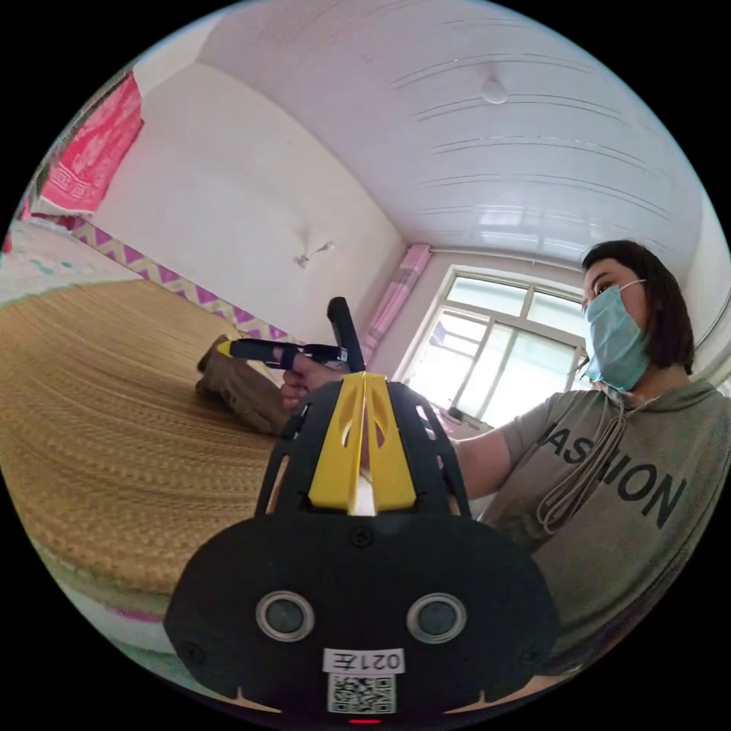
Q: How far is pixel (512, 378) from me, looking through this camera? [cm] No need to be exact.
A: 203 cm
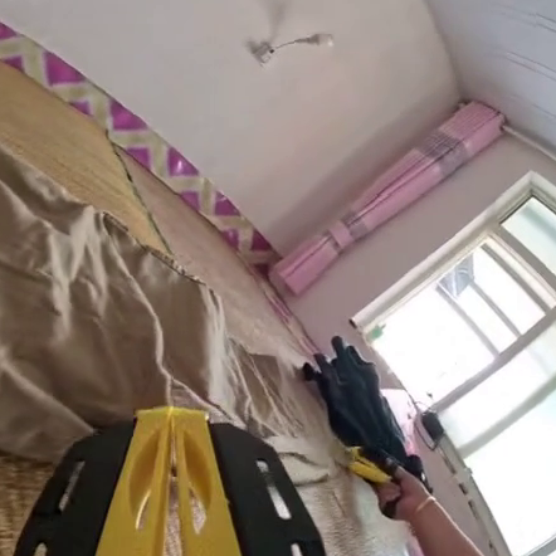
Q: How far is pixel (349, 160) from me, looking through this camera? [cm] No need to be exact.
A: 281 cm
